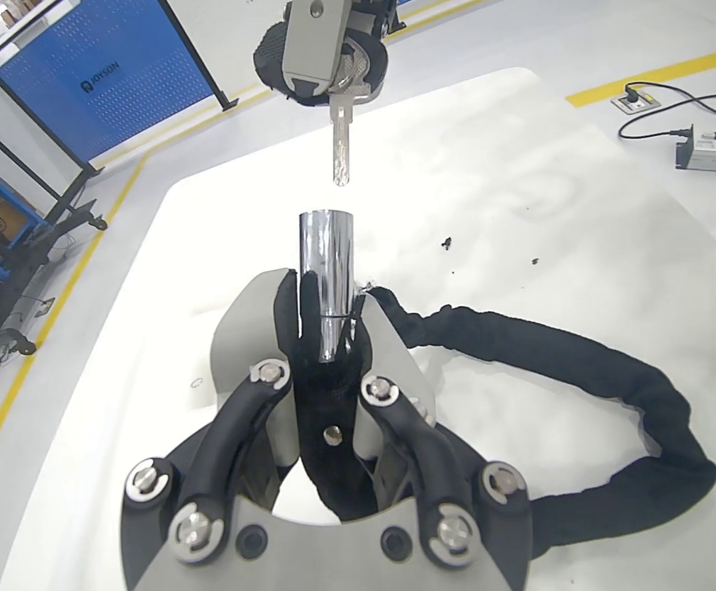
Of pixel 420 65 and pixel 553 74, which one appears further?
pixel 420 65

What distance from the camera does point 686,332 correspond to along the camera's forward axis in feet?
0.715

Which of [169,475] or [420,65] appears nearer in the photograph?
[169,475]

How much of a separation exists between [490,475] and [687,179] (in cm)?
136.2

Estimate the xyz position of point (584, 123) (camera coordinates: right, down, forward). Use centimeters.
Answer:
(24.3, -18.5, 37.6)

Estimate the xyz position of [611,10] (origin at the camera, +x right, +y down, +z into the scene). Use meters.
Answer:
(1.305, -1.462, 1.724)

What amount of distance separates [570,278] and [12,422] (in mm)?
2006

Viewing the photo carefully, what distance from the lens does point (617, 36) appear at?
5.124 feet

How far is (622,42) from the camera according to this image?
151.7 centimetres

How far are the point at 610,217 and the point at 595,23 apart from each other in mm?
2130

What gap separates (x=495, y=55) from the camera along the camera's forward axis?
1793mm

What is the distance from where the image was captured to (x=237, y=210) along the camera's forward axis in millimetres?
462

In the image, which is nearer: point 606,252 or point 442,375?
point 442,375

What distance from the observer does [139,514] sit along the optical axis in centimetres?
6.3

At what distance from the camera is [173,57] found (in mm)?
2419

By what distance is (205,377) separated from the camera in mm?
258

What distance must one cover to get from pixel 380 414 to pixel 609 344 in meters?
0.213

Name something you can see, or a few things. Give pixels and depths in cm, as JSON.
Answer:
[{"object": "key", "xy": [341, 142], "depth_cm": 15.6}, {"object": "lock", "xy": [328, 242], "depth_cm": 12.2}]
